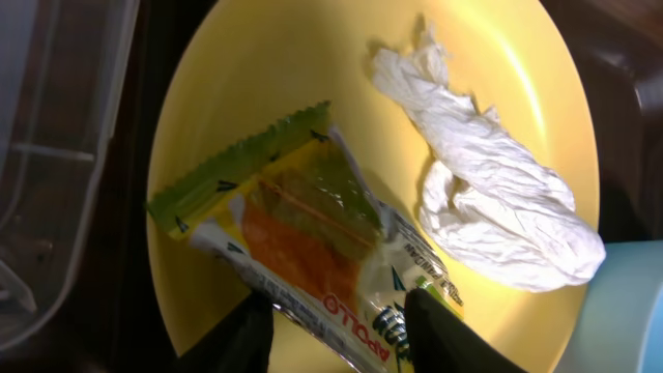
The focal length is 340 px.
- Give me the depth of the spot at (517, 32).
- 13.7 cm.
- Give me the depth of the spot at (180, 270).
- 7.9 cm.
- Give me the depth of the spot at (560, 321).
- 14.8 cm.
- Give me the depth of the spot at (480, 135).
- 11.5 cm.
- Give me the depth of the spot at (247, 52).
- 8.7 cm.
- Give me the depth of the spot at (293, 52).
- 9.9 cm.
